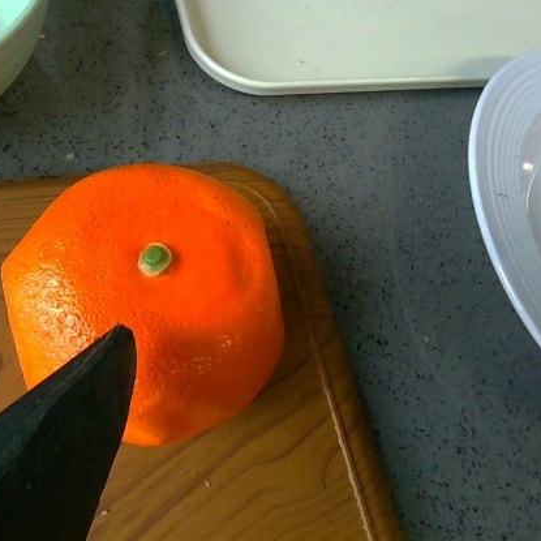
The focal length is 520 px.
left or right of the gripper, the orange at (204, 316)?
Left
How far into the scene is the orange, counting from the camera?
0.124m
